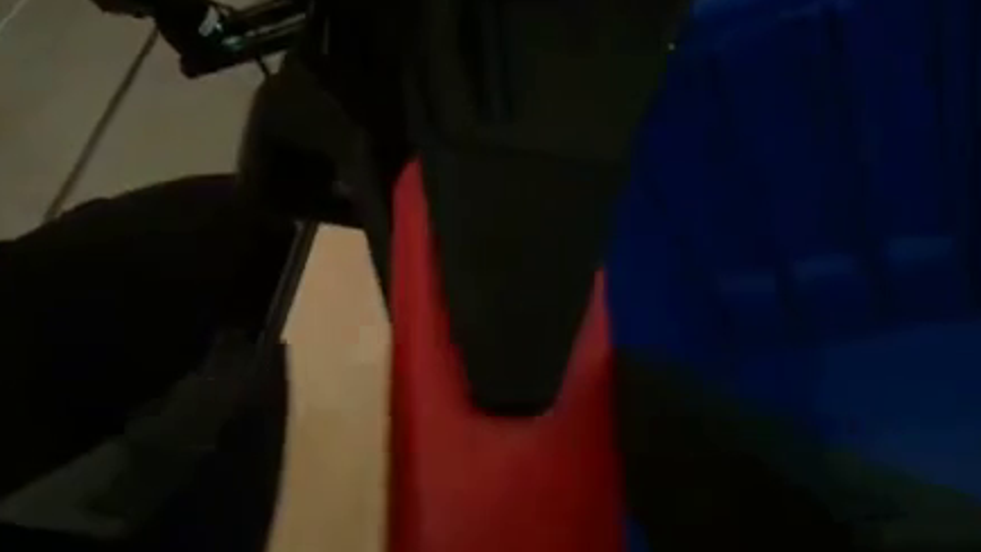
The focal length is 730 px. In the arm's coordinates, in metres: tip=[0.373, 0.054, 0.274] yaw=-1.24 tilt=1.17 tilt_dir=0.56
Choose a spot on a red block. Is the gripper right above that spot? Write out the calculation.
Red block: pixel (502, 471)
Where the gripper would land: (457, 371)
Error right in the picture ≈ 0.005 m
Error up in the picture ≈ -0.019 m
Picture right, in the arm's axes = (cos(yaw), sin(yaw)) = (cos(-1.24), sin(-1.24)) = (0.325, -0.946)
Picture up, in the arm's axes = (-sin(yaw), cos(yaw)) = (0.946, 0.325)
Move = error right × picture right + error up × picture up = 0.005 × (0.325, -0.946) + (-0.019) × (0.946, 0.325) = (-0.016, -0.011) m
Goal = tip + move = (0.373, 0.054) + (-0.016, -0.011) = (0.357, 0.043) m
Distance to move = √((-0.016)² + (-0.011)²) = 0.019 m
Lined up (within 0.02 m)? 0.019 < 0.02, so yes
